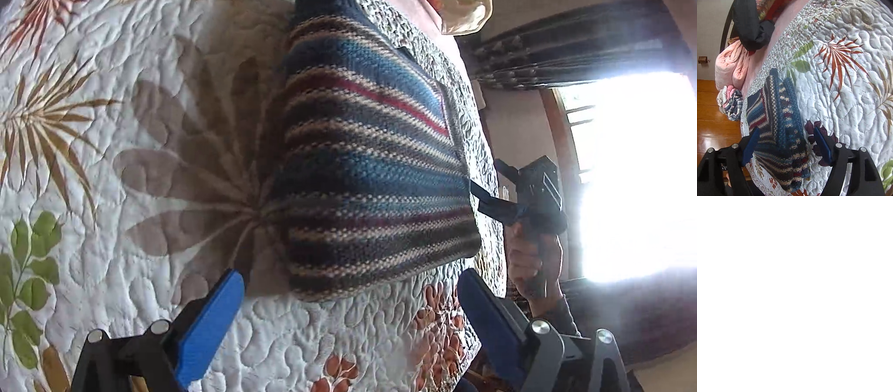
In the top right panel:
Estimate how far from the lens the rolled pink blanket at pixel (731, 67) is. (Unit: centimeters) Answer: 66.9 cm
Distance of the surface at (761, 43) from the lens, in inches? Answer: 13.6 in
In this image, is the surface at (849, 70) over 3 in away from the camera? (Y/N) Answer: Y
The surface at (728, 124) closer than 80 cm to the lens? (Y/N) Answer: N
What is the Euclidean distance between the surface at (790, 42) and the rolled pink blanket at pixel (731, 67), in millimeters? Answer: 724 mm
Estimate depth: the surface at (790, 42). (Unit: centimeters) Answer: 22.1 cm
